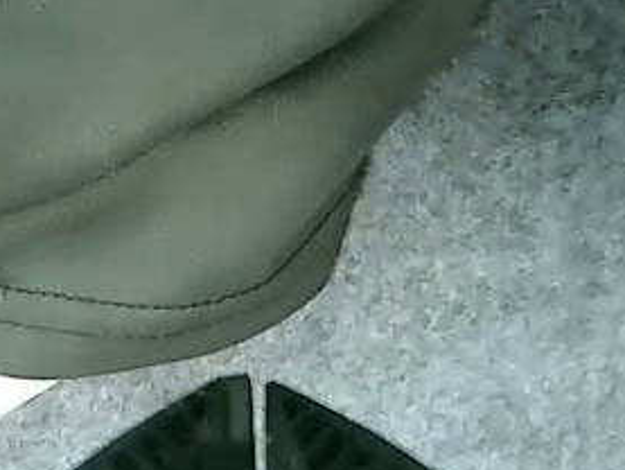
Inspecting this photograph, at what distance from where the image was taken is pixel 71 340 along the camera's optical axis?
0.582 feet

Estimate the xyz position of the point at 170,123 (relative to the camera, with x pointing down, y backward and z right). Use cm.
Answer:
(-1.7, -15.4, -2.1)

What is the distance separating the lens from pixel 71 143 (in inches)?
6.13

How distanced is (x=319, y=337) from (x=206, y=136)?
53 millimetres

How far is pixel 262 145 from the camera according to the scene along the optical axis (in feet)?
0.52

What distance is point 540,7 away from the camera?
6.95 inches

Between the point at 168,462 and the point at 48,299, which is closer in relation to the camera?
the point at 168,462

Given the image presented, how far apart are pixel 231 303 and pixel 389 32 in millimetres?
53

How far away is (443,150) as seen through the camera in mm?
184

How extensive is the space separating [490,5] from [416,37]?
0.096ft

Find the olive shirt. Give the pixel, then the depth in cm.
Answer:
(43, 28), 14.7 cm

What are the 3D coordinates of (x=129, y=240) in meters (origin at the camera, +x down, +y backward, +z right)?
(0.001, -0.168, -0.030)

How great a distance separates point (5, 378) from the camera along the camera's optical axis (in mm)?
191

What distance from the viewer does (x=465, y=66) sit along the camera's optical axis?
18.1cm

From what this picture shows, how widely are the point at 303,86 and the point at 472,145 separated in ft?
0.14

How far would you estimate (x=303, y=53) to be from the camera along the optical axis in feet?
0.49
